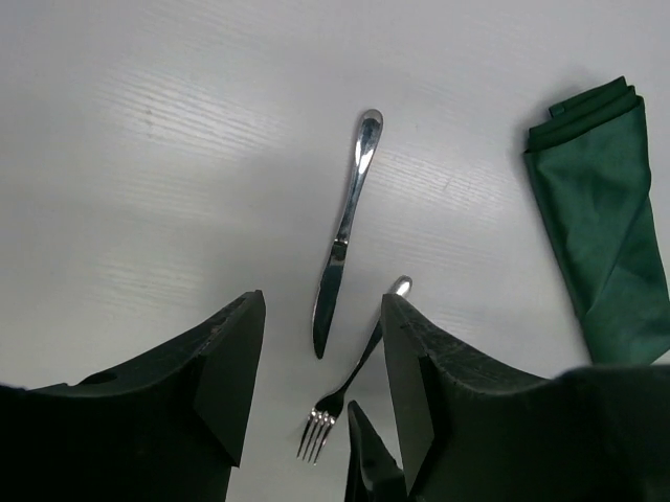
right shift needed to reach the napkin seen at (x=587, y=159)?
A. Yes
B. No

A

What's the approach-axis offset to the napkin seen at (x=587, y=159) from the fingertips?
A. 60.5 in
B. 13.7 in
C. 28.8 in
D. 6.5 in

D

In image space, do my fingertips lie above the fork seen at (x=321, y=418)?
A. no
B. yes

B

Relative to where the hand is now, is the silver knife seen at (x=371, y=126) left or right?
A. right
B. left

A

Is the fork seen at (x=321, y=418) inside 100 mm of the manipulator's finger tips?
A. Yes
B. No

B

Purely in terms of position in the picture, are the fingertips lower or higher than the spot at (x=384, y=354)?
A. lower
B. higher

B

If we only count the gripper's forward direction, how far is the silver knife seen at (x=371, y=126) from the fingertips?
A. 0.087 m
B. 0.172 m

B

